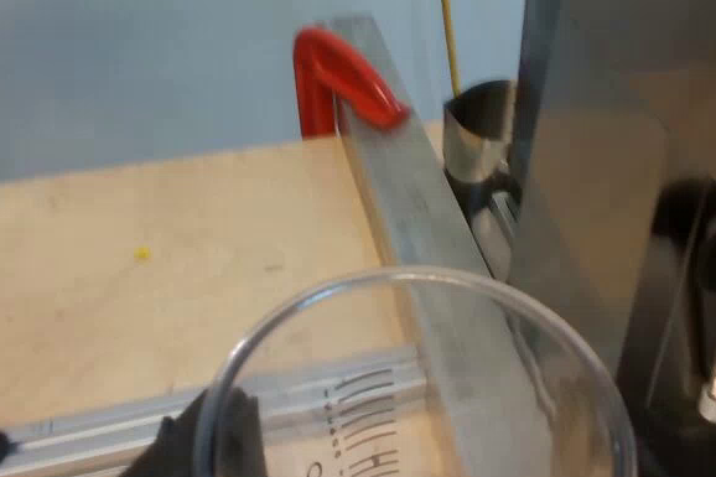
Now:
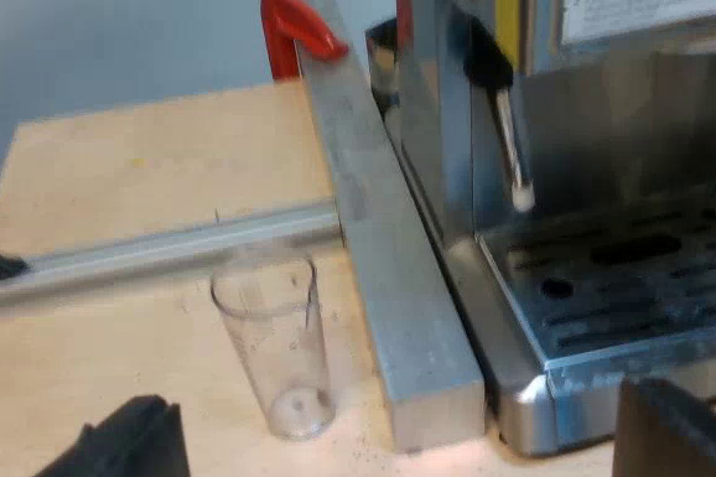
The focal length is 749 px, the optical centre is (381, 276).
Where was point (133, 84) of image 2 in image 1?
[106, 88]
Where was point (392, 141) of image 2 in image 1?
[487, 263]
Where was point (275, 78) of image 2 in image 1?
[306, 135]
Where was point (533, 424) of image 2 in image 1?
out of view
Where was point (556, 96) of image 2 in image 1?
out of view
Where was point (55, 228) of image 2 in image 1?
[39, 355]
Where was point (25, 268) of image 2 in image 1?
[6, 443]
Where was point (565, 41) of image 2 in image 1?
out of view
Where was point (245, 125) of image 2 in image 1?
[277, 202]
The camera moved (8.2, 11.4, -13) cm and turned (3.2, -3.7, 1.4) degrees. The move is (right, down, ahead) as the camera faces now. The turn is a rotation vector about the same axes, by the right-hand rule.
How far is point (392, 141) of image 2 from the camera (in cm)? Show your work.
In image 1: (487, 263)
Lens distortion: small
With the camera's turn undone = (487, 263) rotated by (-3.2, 3.7, -1.4) degrees = (537, 302)
Disparity in y = 302 - 141 = 161 px
Pixels from centre = 302 - 276 = 26 px
Depth = (focal length * move down - pixels from centre * move ahead) / disparity = (749 * 11.4 - 26 * (-13)) / 161 = (8538.6 - (-338)) / 161 = 8876.6 / 161 = 55.1 cm
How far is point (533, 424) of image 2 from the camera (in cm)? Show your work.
In image 1: out of view, so can't triangulate
Depth: about 37.6 cm
